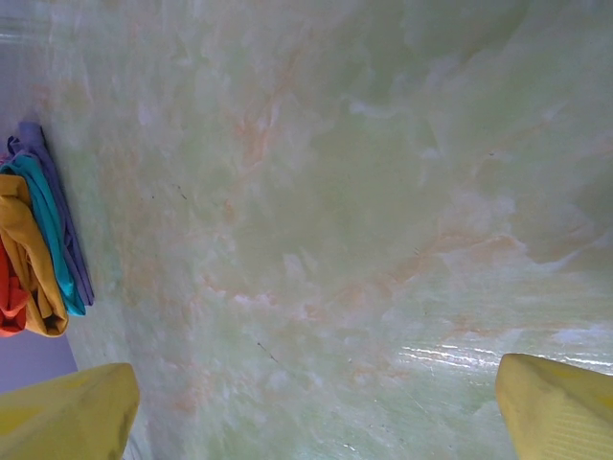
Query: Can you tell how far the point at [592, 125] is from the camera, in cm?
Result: 10.2 centimetres
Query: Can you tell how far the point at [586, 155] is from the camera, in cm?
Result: 10.4 centimetres
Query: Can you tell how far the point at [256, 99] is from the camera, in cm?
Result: 18.6 centimetres
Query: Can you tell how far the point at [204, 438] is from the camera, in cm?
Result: 33.1 centimetres
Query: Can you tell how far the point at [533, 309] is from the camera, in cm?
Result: 12.3 centimetres
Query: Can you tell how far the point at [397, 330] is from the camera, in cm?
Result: 16.3 centimetres
